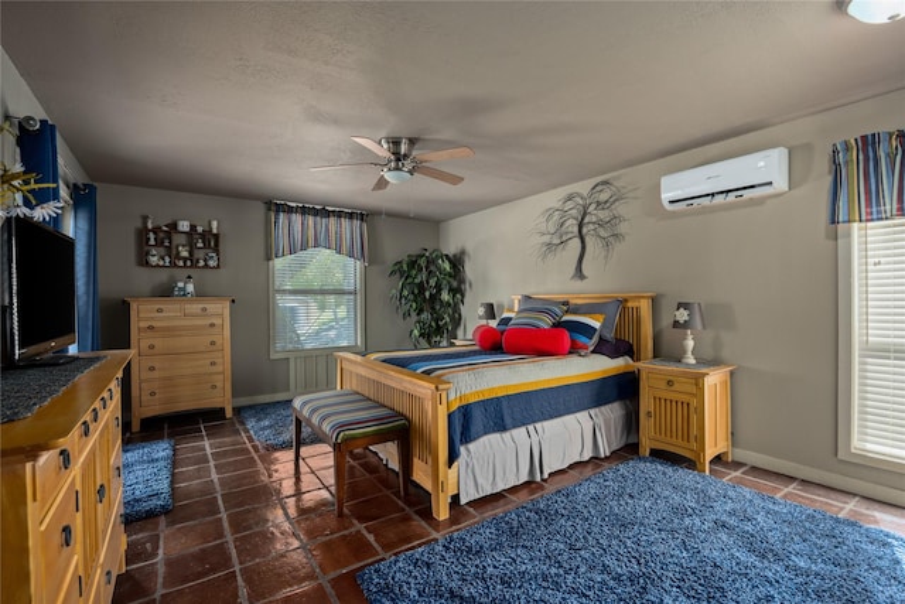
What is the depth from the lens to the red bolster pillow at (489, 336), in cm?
380.5
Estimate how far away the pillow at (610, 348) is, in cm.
355.9
